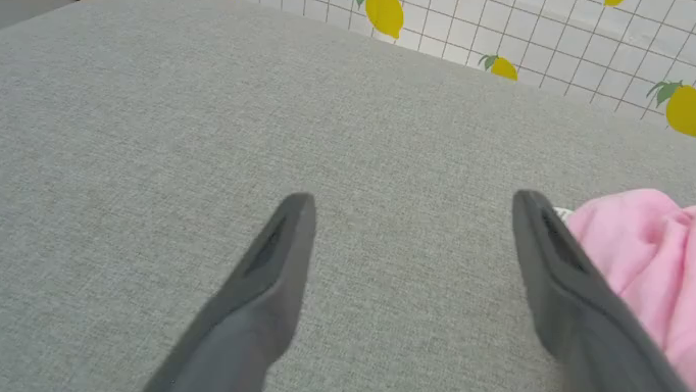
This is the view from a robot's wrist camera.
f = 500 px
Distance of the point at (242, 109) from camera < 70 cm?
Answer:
yes
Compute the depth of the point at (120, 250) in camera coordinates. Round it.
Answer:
22 cm
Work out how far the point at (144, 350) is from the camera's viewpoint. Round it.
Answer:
19 cm
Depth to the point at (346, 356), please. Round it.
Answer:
20 cm
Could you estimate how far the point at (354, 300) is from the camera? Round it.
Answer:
22 cm
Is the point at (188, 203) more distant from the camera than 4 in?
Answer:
yes
